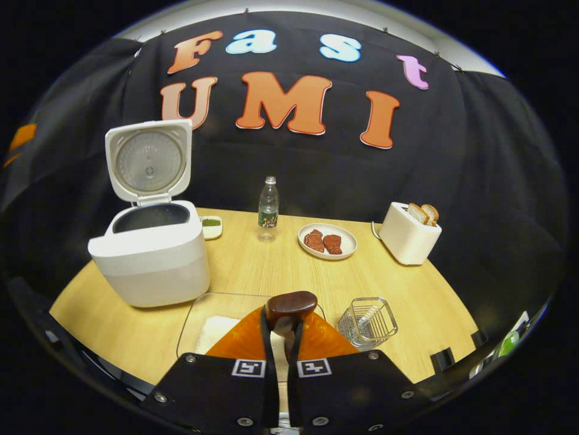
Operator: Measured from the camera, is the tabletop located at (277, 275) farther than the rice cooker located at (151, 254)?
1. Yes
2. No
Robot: 1. Yes
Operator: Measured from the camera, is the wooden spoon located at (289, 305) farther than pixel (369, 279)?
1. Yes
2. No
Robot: 2. No
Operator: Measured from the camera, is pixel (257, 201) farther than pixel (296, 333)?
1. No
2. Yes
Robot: 2. Yes
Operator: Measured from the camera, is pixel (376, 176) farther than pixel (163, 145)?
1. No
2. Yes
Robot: 2. Yes
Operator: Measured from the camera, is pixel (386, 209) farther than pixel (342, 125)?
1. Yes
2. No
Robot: 1. Yes
